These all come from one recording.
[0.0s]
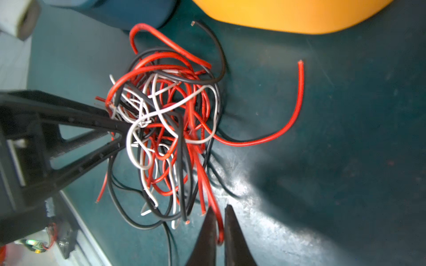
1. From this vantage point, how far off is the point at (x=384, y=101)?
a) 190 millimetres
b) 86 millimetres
b
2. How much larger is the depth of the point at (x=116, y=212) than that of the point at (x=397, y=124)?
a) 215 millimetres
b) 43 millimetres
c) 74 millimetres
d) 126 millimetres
d
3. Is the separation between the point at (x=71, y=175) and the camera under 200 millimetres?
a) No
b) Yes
b
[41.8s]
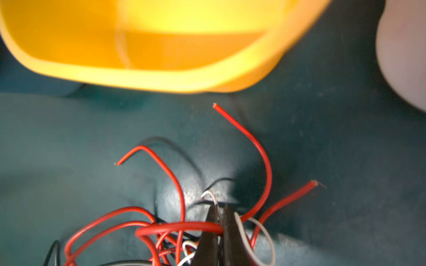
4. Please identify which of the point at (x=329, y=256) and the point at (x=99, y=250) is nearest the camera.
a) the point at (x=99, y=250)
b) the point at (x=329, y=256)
b
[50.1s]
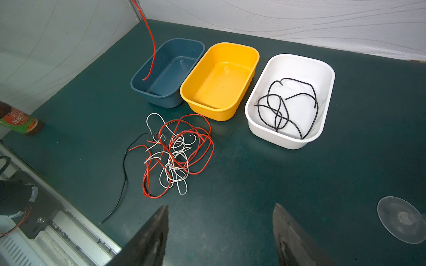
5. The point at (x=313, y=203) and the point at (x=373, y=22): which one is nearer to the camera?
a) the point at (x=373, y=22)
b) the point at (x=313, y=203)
b
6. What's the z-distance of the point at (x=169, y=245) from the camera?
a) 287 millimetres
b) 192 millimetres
a
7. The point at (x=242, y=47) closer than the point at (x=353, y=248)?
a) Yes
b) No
b
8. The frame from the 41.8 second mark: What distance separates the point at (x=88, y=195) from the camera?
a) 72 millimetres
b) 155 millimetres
b
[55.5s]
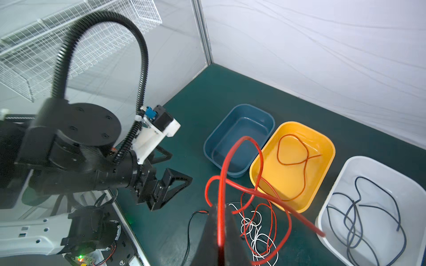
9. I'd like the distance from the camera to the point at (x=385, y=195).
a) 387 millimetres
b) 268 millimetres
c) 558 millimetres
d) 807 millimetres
a
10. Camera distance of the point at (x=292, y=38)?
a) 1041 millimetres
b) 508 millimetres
b
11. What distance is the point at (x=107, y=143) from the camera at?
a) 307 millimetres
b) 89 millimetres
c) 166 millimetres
c
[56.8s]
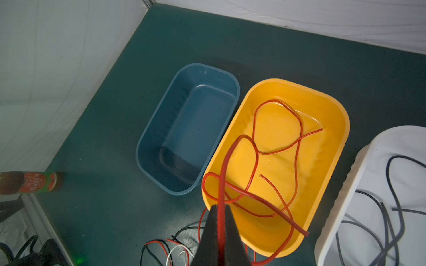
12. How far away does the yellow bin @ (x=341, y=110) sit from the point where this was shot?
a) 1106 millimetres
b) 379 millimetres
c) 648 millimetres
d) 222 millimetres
d
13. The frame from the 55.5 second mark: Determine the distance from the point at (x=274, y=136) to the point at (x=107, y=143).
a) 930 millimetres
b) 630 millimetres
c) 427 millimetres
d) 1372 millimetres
c
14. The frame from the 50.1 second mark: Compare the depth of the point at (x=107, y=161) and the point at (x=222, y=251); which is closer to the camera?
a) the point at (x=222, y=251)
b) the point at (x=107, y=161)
a
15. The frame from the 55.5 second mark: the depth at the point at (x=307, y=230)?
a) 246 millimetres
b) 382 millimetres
b
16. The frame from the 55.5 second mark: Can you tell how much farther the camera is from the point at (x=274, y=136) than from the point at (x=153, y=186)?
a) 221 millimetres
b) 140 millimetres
a
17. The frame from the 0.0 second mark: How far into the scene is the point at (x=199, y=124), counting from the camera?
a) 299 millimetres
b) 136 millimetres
b
